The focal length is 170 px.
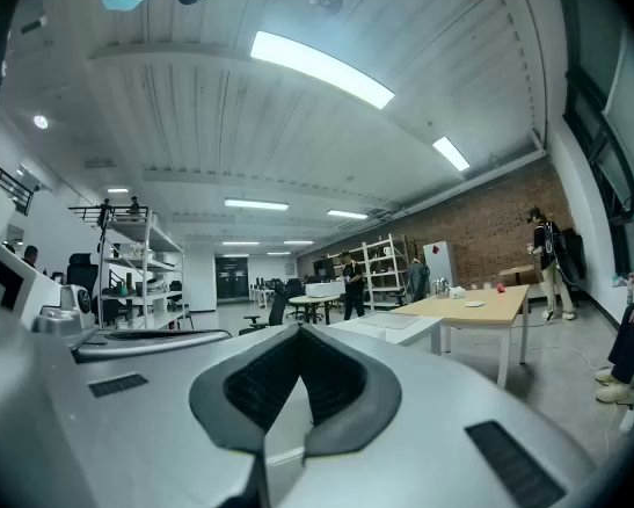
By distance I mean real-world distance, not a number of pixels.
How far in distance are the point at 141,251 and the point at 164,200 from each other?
6.599ft

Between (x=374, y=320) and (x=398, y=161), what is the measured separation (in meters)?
2.721

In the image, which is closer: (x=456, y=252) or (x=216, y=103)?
(x=216, y=103)

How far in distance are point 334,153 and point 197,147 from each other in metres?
1.934

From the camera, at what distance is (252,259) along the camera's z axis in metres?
6.925

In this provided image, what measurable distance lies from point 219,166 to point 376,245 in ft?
13.871

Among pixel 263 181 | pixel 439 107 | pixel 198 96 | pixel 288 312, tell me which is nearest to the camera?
pixel 198 96

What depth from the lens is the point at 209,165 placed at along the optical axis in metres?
2.114

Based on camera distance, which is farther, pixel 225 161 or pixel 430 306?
pixel 225 161

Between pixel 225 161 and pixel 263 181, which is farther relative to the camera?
pixel 263 181

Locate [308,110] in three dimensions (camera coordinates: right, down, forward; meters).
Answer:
(-0.062, -1.553, 1.548)

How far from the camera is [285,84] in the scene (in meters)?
1.184

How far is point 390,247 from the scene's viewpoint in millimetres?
4460

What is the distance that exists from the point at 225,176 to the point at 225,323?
3.964 metres

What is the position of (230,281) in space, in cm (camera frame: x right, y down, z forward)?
(-355.6, 117.0, 666.4)

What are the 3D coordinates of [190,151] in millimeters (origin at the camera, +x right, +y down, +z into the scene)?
(-1664, -1347, 1740)

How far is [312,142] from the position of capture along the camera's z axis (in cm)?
205.8

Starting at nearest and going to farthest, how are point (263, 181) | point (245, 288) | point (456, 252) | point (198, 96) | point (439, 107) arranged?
point (198, 96) < point (439, 107) < point (263, 181) < point (456, 252) < point (245, 288)

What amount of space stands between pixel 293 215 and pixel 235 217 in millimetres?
1578

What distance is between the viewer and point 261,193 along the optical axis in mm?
3227

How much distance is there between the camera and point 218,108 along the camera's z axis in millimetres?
1270

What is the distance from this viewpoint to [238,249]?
639.9 cm

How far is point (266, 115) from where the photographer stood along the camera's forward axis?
1.516 m
